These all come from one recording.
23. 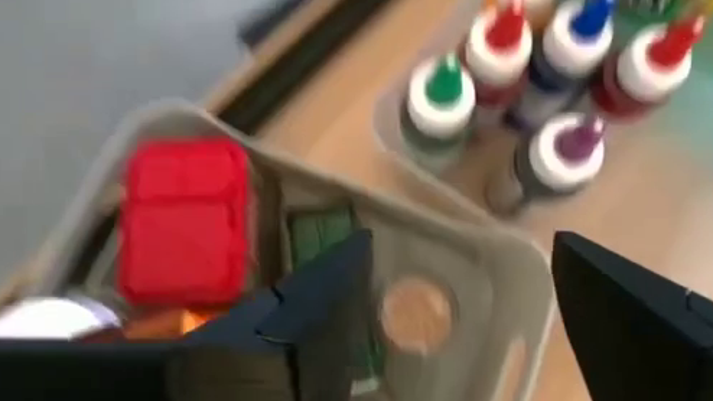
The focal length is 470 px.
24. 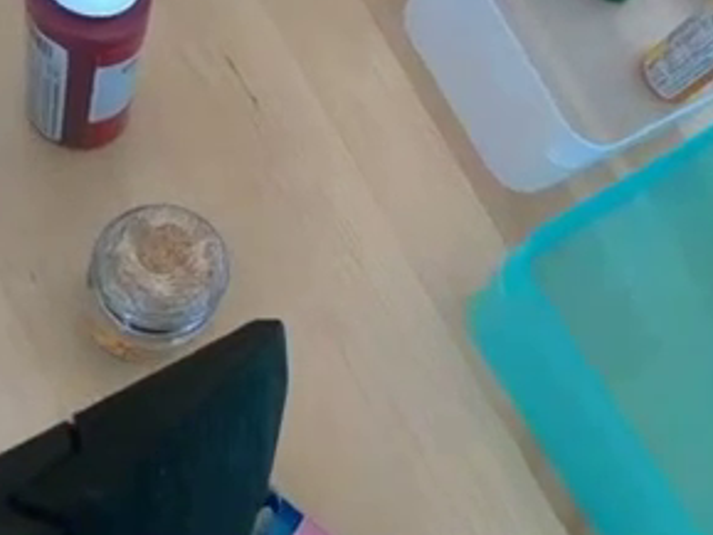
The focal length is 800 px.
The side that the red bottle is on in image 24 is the left.
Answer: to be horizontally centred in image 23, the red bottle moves left.
